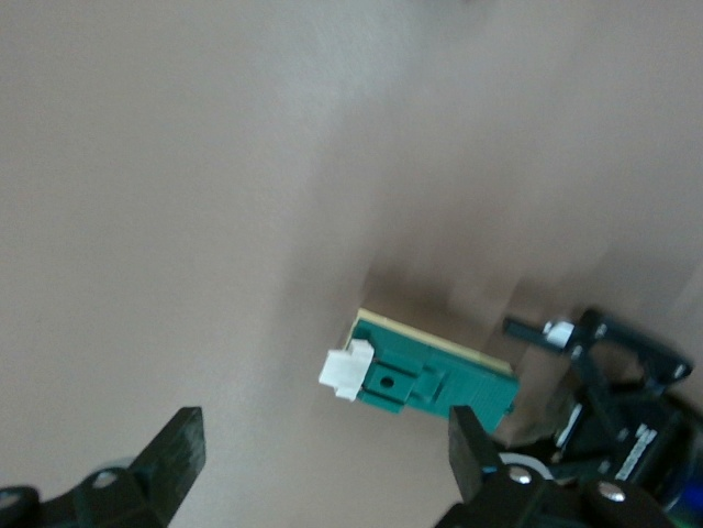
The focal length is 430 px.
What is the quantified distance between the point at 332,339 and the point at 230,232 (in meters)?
0.105

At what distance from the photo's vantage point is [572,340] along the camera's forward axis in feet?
0.884

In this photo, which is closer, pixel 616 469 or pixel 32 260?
pixel 616 469

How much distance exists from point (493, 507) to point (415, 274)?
0.683ft

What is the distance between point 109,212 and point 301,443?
0.740 feet

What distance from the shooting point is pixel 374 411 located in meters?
0.328

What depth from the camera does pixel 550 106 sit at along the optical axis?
0.258 meters

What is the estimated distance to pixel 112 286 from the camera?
0.310 metres

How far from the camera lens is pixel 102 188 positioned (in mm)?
289

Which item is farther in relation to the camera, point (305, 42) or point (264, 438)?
point (264, 438)

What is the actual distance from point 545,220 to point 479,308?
0.241 feet

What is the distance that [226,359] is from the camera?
322 millimetres

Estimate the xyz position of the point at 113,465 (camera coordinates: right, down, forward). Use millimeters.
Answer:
(-204, 170, 357)

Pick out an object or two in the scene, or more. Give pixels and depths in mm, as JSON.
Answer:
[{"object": "switch", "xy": [426, 376], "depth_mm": 283}]

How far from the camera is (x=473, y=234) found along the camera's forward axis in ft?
0.930

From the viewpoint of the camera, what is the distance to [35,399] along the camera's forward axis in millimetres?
344

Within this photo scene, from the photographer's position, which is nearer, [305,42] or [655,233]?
[305,42]

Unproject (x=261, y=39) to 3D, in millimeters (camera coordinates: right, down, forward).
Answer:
(-56, -138, 257)
